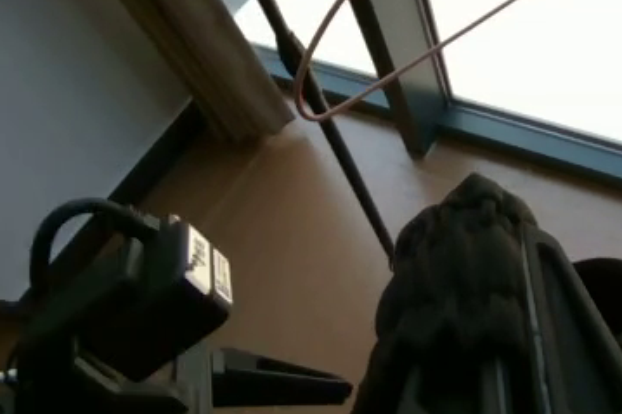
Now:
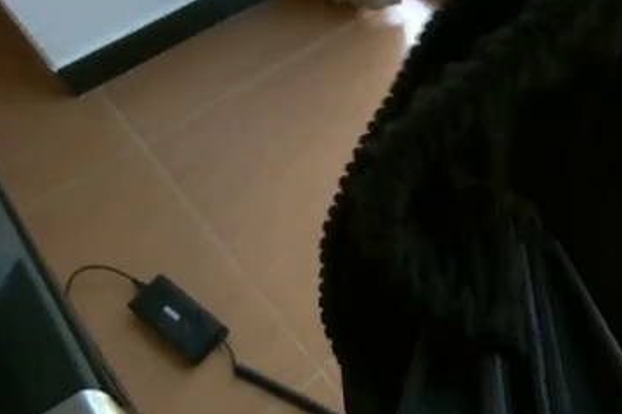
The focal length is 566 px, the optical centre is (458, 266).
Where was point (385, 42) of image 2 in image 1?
[298, 155]
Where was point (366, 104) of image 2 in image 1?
[297, 226]
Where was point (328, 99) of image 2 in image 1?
[262, 234]
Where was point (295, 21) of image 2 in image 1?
[207, 173]
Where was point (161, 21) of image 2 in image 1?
[88, 224]
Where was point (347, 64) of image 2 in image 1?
[268, 195]
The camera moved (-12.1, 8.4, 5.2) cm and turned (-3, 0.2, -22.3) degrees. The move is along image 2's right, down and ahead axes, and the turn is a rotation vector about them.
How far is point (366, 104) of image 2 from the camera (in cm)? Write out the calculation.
Same point in image 1: (297, 226)
Lens distortion: small
Corrected for the turn = (297, 226) rotated by (3, -0.2, 22.3) degrees = (327, 138)
Parallax in x = 327 - 366 = -39 px
Pixels from centre = 327 - 458 = -131 px
Depth = (focal length * move right - pixels from centre * move ahead) / parallax = (566 * (-12.1) - (-131) * 5.2) / (-39) = (-6848.6 - (-681.2)) / (-39) = -6167.4 / (-39) = 158.1 cm
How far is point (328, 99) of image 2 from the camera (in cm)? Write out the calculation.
Same point in image 1: (262, 234)
Lens distortion: small
Corrected for the turn = (262, 234) rotated by (3, -0.2, 22.3) degrees = (291, 132)
Parallax in x = 291 - 328 = -37 px
Pixels from centre = 291 - 458 = -167 px
Depth = (focal length * move right - pixels from centre * move ahead) / parallax = (566 * (-12.1) - (-167) * 5.2) / (-37) = (-6848.6 - (-868.4)) / (-37) = -5980.2 / (-37) = 161.6 cm
